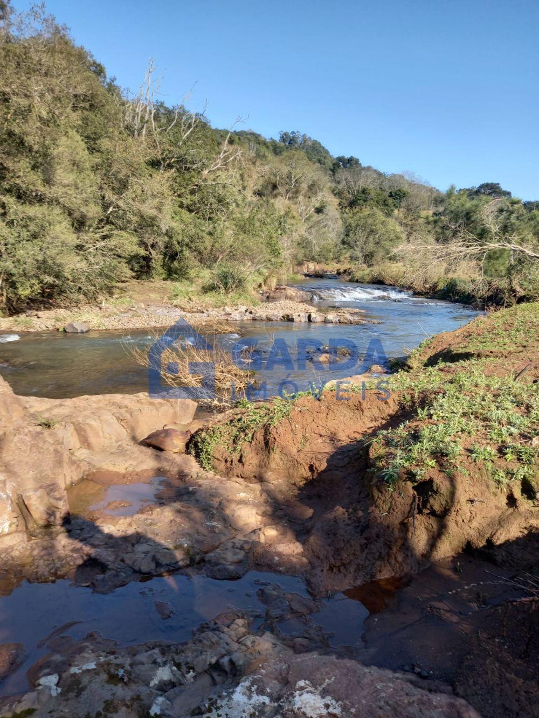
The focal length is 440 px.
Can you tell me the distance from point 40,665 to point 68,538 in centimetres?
167

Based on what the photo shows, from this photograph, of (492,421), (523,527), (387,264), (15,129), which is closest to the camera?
(523,527)

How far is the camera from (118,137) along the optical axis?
20703mm

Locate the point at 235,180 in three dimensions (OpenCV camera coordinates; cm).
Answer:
(-209, -1108, 2712)

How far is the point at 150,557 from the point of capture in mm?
4164

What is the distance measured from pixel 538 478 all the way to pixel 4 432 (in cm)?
575

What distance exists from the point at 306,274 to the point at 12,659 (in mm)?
38774

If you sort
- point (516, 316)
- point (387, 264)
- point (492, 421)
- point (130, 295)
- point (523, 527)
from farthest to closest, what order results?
point (387, 264) → point (130, 295) → point (516, 316) → point (492, 421) → point (523, 527)

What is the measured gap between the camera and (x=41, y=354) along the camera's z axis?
42.5 ft

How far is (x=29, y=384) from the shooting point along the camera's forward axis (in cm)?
1032

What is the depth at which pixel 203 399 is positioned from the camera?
29.1 feet

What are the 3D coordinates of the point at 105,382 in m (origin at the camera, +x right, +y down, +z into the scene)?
(-4.00, 0.57, 10.70)

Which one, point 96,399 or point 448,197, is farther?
point 448,197

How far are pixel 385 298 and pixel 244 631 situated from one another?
2595cm

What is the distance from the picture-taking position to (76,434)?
21.2 feet

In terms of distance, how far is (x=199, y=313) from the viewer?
66.8 ft

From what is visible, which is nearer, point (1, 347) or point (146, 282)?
point (1, 347)

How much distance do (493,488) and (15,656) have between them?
13.0ft

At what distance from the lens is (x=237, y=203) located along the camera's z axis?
2600 centimetres

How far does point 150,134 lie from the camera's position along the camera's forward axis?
24797 millimetres

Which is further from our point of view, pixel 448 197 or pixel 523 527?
pixel 448 197

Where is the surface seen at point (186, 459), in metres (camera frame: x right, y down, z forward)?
(-1.22, 1.47, 6.45)

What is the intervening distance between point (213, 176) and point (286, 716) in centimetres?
2639
